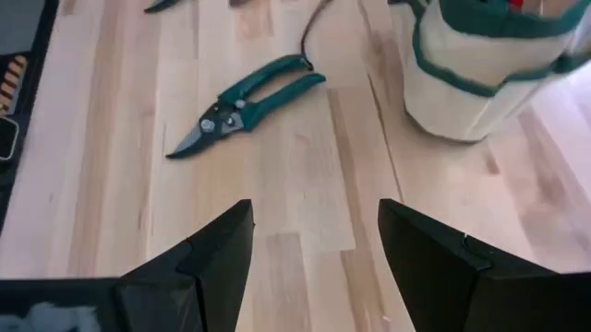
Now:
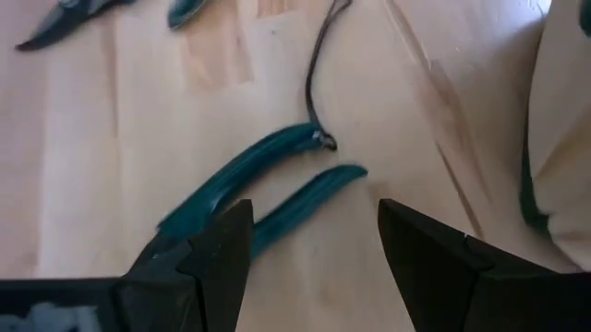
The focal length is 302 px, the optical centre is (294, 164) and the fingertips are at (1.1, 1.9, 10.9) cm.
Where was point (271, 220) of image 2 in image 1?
[272, 98]
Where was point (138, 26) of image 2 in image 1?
[213, 2]
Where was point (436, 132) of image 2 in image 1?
[368, 68]
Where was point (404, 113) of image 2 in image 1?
[352, 56]
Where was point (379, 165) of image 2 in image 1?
[334, 79]
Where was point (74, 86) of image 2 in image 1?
[175, 32]
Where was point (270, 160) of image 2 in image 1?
[276, 71]
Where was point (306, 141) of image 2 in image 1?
[296, 63]
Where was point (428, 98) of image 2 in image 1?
[367, 49]
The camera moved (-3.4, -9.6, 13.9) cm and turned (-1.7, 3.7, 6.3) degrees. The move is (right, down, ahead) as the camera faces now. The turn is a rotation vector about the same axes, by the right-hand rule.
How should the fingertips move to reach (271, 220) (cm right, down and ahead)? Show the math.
Same point in image 1: (272, 98)
Lens distortion: small
With the camera's turn undone = (272, 98) rotated by (1.7, -3.7, -6.3) degrees = (244, 92)
Disparity in y = 92 - 220 = -128 px
Pixels from centre = 92 - 164 = -72 px
Depth = (focal length · move down - pixels from centre · move ahead) / disparity = (302 · (-9.6) - (-72) · 13.9) / (-128) = (-2899.2 - (-1000.8)) / (-128) = -1898.4 / (-128) = 14.8 cm
Right of the camera = (x - centre x) · depth / focal length = (271 - 294) · 14.8 / 302 = -1.1 cm
Down from the camera = (y - centre y) · depth / focal length = (220 - 164) · 14.8 / 302 = 2.7 cm
Offset = (right, down, depth) - fingertips = (-1.1, 2.7, 14.8) - (1.1, 1.9, 10.9) = (-2.2, 0.8, 3.9) cm
Would the fingertips close on that exact spot? no
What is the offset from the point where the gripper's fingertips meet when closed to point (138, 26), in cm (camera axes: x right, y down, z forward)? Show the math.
Same point in image 1: (213, 2)
Lens distortion: small
With the camera's turn undone = (213, 2) rotated by (1.7, -3.7, -6.3) degrees = (172, -2)
Disparity in x = 172 - 138 = 34 px
Pixels from centre = 172 - 294 = -122 px
Depth = (focal length · move right - pixels from centre · move ahead) / disparity = (302 · (-3.4) - (-122) · 13.9) / 34 = (-1026.8 - (-1695.8)) / 34 = 669 / 34 = 19.7 cm
Right of the camera ≈ -10.3 cm
Down from the camera ≈ -9.1 cm
Offset = (right, down, depth) - fingertips = (-10.3, -9.1, 19.7) - (1.1, 1.9, 10.9) = (-11.4, -11.0, 8.8) cm
Would the fingertips close on that exact spot? no
